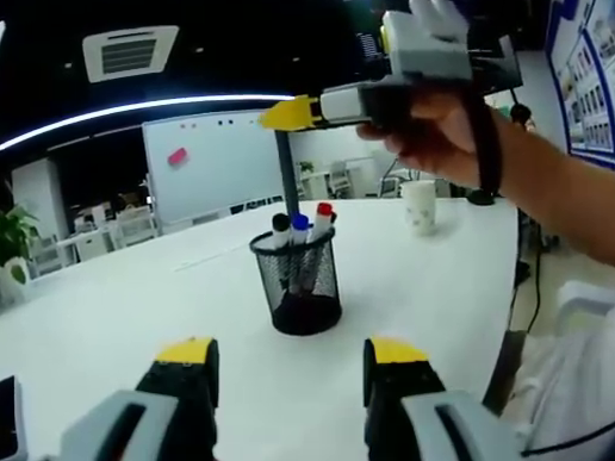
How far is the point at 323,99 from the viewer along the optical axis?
6.51 inches

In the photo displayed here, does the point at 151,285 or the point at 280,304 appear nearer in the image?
the point at 280,304

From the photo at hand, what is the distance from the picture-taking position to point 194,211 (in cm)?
130.8

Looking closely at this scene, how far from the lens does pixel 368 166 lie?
4680mm

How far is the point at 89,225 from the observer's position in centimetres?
372.5

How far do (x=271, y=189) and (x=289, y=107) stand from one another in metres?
1.450

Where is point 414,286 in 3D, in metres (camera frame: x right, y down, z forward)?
(0.136, 0.072, 0.295)

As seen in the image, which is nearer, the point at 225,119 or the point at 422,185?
the point at 422,185

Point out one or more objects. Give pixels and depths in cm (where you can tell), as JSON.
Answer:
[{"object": "phone", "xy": [1, 422]}, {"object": "dark marker", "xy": [286, 168]}, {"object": "whiteboard", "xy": [212, 170], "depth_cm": 135.3}, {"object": "potted plant", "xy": [0, 249]}, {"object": "red cap", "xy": [323, 211], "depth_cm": 22.2}, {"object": "white table", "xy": [115, 311], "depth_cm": 32.8}]

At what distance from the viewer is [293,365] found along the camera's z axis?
0.205 meters

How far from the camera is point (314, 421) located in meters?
0.141

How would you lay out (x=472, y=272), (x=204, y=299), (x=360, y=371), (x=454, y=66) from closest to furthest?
(x=454, y=66), (x=360, y=371), (x=472, y=272), (x=204, y=299)

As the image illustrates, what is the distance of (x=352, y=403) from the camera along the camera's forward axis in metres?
0.152

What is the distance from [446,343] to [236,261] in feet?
1.419

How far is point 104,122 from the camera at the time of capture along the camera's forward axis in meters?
3.230

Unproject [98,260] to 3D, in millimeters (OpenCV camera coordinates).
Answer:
(-817, 130, 730)

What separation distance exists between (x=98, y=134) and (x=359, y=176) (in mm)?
5436

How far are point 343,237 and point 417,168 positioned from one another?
35.7 centimetres
